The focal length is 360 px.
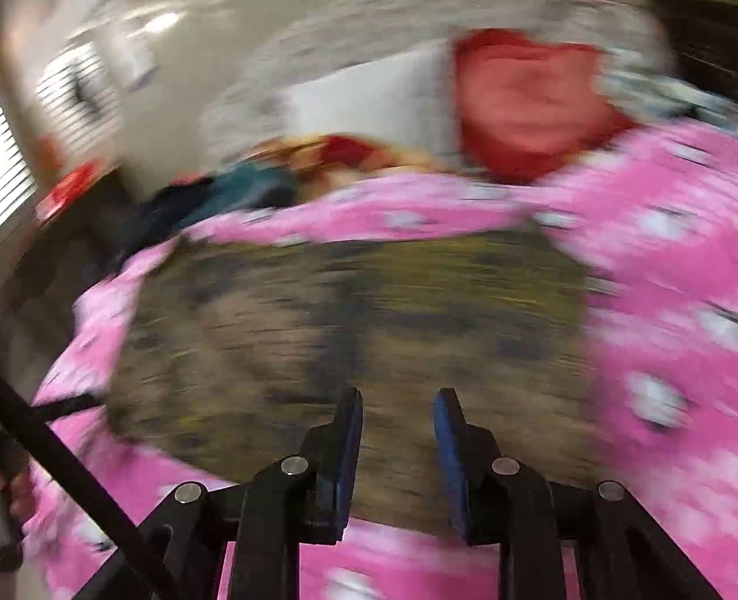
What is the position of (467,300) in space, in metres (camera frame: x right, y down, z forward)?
(0.061, 0.000, 0.213)

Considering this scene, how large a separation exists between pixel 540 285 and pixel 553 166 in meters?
0.45

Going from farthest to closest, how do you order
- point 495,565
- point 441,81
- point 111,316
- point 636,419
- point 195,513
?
point 441,81, point 111,316, point 636,419, point 495,565, point 195,513

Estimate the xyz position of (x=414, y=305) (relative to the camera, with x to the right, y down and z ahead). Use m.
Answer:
(0.028, 0.003, 0.223)

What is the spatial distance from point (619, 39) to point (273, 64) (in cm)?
87.8

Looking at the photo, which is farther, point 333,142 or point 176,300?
point 333,142

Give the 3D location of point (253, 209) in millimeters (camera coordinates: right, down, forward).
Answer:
(-225, -175, 645)

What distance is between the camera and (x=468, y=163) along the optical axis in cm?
68.3

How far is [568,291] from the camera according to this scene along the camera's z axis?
193 mm

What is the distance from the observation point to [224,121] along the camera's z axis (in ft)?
3.01

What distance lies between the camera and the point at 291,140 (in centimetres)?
71.7

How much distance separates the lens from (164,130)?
1327 mm

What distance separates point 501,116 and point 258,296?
57.4cm

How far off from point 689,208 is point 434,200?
0.980 ft

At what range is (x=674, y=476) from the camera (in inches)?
5.22

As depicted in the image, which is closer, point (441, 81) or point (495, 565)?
point (495, 565)

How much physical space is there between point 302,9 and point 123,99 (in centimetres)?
108.1

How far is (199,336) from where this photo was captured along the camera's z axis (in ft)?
0.99

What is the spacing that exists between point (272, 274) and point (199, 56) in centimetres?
133.3

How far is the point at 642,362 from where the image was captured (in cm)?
16.6

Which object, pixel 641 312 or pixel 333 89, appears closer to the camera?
pixel 641 312

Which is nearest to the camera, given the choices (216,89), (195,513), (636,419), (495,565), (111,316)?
(195,513)

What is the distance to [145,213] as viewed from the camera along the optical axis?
0.67 metres
